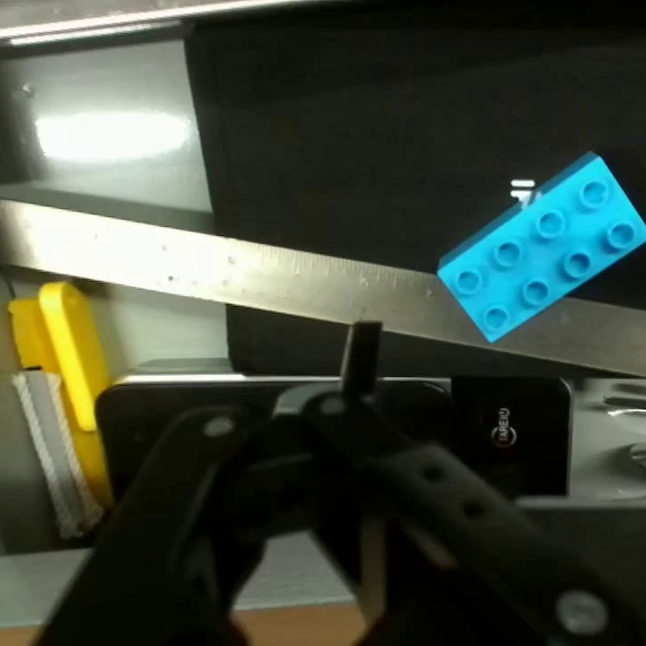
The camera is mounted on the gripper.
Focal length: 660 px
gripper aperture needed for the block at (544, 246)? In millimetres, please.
37

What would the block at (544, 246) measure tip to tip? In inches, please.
2.7

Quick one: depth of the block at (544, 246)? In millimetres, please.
234

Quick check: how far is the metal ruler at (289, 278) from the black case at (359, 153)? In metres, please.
0.053

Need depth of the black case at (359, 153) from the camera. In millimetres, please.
239

